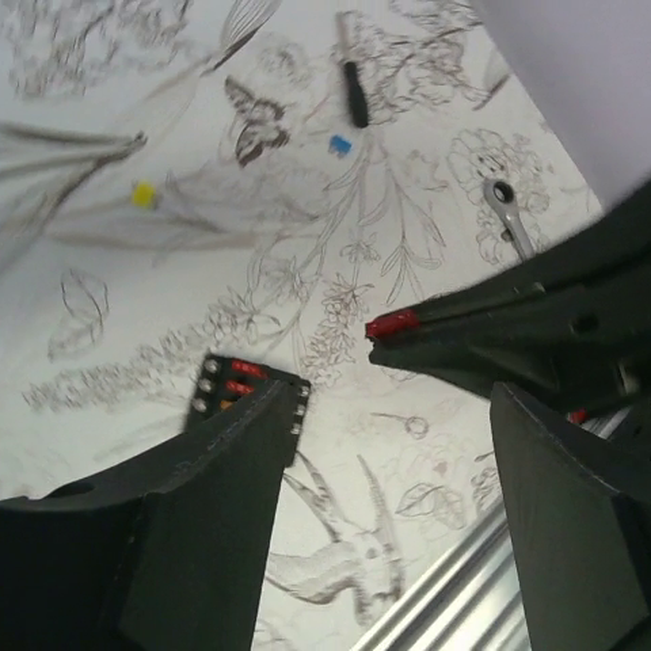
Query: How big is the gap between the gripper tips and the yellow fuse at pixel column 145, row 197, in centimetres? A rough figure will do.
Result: 35 cm, roughly.
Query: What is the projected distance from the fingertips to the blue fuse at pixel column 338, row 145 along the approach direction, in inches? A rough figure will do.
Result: I'd say 15 in.
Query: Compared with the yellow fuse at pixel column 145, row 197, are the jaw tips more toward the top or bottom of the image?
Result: The jaw tips are closer to the bottom edge than the yellow fuse at pixel column 145, row 197.
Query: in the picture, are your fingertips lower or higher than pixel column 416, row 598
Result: The fingertips are higher in the picture.
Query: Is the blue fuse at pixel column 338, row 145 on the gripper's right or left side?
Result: left
